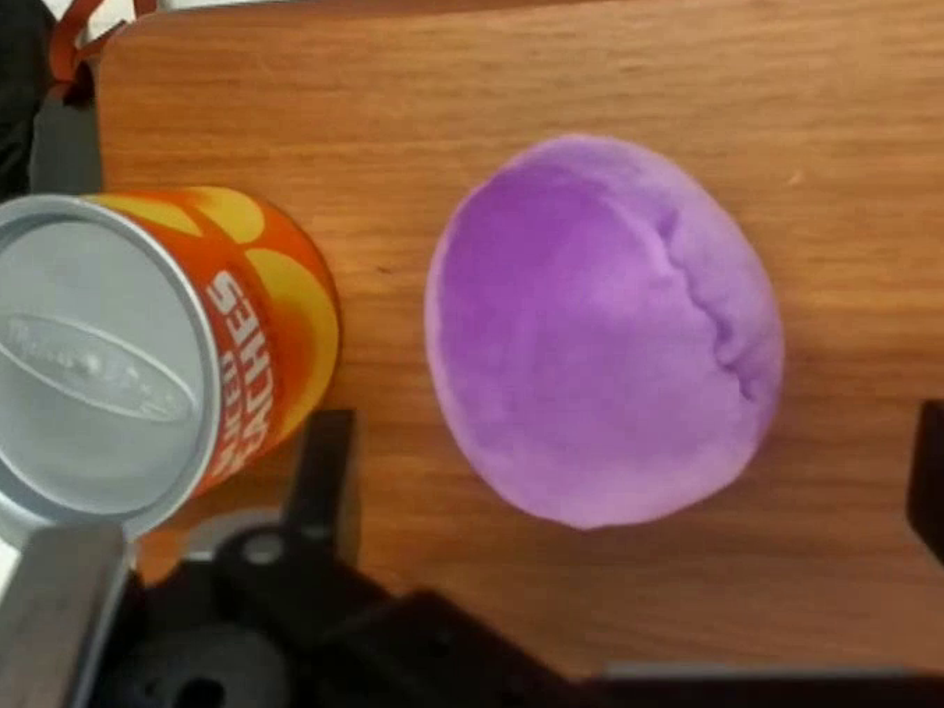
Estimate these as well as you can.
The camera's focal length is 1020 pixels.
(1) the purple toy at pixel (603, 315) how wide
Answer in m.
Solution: 0.057 meters.
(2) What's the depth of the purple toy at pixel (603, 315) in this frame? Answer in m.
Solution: 0.157 meters.
